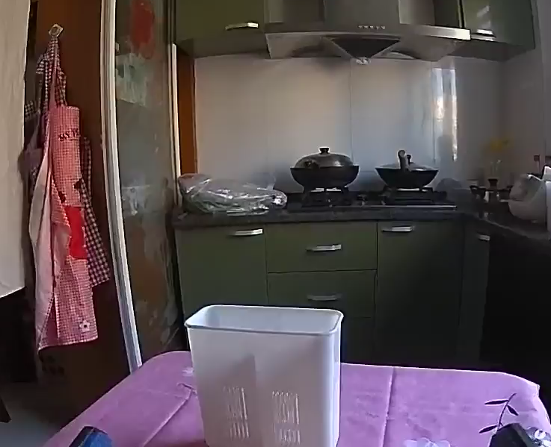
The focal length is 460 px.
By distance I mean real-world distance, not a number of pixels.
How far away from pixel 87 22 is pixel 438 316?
1878 millimetres

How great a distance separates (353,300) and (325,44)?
1.259 meters

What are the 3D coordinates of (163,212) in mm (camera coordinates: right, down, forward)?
(-484, -57, 1964)

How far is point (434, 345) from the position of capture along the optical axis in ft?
6.630

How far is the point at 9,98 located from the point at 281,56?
4.868 feet

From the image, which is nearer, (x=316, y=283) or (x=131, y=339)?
(x=131, y=339)

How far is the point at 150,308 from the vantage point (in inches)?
67.49

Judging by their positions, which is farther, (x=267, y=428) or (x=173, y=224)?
(x=173, y=224)

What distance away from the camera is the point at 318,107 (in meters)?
2.435

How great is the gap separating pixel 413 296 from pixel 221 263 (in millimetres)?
869

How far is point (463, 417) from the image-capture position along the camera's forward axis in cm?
48.9

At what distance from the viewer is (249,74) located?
7.988 ft

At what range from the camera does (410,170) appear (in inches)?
80.69

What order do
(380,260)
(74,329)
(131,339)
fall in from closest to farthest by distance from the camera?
(74,329), (131,339), (380,260)

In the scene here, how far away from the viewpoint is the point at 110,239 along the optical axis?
1.408 meters

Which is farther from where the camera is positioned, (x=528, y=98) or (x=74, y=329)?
(x=528, y=98)

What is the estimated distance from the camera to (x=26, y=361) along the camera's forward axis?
7.039 ft

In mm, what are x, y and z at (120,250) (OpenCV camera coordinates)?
(-493, 74, 1415)

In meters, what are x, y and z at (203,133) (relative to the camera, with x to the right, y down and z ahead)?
(-0.390, -0.497, 2.477)

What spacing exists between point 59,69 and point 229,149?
1193 millimetres

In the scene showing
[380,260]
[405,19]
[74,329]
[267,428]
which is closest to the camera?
[267,428]

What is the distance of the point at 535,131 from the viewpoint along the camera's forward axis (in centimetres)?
204.1

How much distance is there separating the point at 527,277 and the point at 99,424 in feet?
4.311
